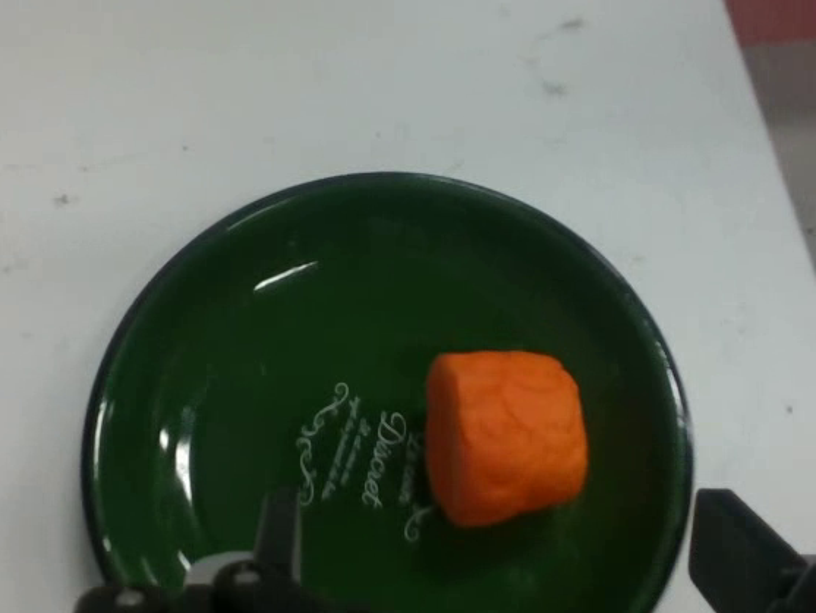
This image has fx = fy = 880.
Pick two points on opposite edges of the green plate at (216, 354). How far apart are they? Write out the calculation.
Physical size ≈ 22.1 cm
Opposite edges: (110, 345), (692, 465)
Size in the image = √((692 − 110)² + (465 − 345)²) = 594 px
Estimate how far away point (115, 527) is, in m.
0.322
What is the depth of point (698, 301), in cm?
37.6
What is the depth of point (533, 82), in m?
0.432
